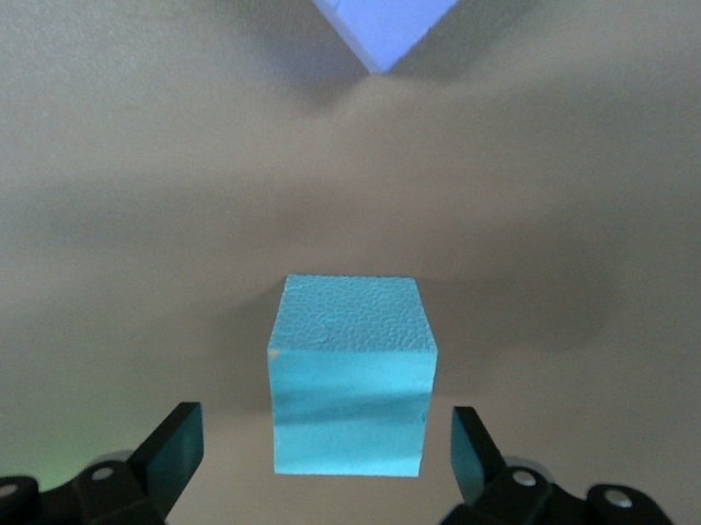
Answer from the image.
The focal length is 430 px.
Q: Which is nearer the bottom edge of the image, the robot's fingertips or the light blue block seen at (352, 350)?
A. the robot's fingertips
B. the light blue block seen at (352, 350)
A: A.
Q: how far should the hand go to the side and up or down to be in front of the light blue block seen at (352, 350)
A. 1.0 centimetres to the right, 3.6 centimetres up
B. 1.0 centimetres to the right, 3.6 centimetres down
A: A.
